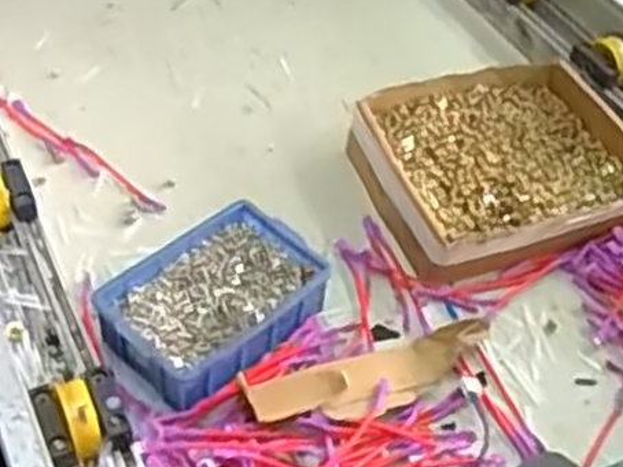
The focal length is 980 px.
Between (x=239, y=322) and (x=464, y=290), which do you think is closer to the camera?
(x=239, y=322)

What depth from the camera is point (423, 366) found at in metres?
0.697

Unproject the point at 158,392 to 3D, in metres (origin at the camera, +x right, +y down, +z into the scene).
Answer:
(-0.104, 0.107, 0.673)

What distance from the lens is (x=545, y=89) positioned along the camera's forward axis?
0.882m

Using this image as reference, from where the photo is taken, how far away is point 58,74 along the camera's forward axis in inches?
36.18

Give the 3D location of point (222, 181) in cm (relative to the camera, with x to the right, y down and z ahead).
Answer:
(-7.5, -4.4, 83.1)

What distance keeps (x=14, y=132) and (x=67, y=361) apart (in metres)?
0.283

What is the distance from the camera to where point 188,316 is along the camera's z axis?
0.682m

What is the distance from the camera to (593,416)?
2.261 feet

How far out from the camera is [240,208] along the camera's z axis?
0.732 meters

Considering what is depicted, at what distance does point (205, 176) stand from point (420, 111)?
0.195m

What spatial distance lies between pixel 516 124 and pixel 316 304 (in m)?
0.269

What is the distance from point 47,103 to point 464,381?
0.458m

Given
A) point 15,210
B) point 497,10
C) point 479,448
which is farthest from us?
point 497,10

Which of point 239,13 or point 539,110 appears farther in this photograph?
point 239,13

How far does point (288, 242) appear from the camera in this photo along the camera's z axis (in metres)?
0.723

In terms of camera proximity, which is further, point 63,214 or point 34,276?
point 63,214

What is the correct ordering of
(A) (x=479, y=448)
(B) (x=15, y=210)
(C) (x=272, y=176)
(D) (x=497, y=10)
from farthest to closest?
(D) (x=497, y=10) > (C) (x=272, y=176) > (B) (x=15, y=210) > (A) (x=479, y=448)

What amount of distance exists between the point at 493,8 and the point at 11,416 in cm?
64.3

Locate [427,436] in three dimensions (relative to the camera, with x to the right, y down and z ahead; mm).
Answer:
(78, 135, 660)

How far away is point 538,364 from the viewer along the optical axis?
0.716 metres

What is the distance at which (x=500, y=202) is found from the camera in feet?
2.576

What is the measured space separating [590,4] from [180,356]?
56.4cm
